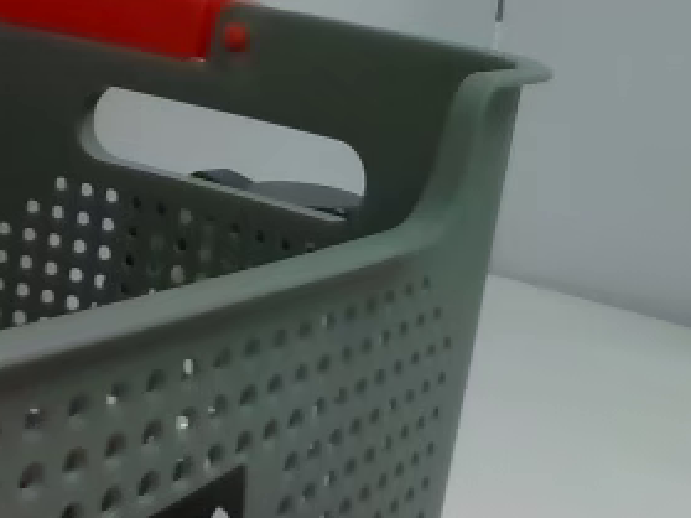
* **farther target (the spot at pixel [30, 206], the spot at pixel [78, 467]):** the spot at pixel [30, 206]
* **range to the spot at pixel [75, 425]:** 0.27 meters
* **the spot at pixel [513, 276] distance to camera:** 0.97 meters
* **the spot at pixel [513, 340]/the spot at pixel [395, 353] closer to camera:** the spot at pixel [395, 353]
